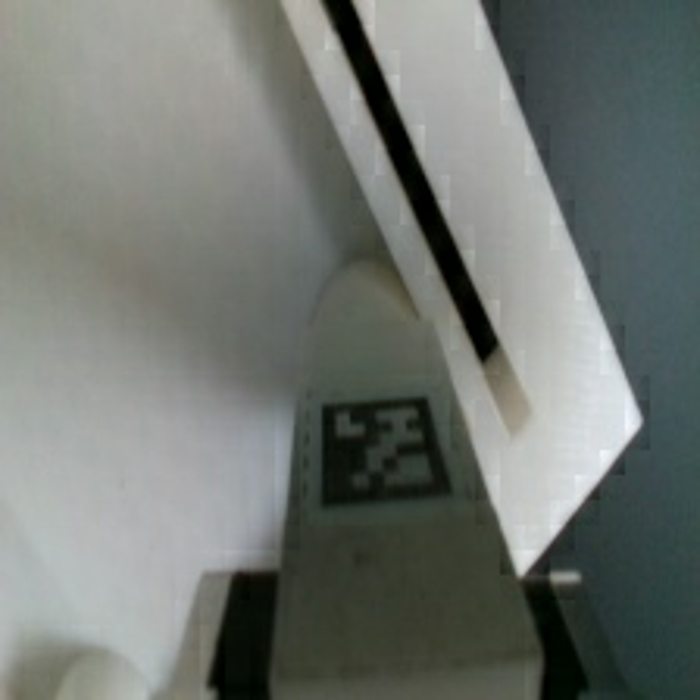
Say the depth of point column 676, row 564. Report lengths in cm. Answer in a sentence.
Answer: In camera coordinates, point column 676, row 564 has a depth of 15.9 cm.
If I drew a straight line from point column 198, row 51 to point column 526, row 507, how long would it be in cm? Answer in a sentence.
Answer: The distance separating point column 198, row 51 and point column 526, row 507 is roughly 10.5 cm.
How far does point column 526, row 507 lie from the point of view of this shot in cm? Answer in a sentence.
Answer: The distance from the camera to point column 526, row 507 is 12.2 cm.
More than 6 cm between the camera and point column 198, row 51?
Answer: yep
